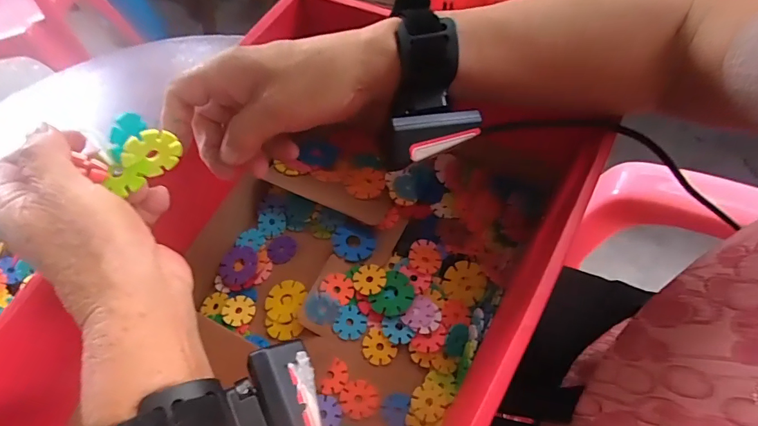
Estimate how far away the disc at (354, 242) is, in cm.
42.5
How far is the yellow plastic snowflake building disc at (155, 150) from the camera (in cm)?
23.1
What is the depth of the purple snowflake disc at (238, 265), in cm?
43.6
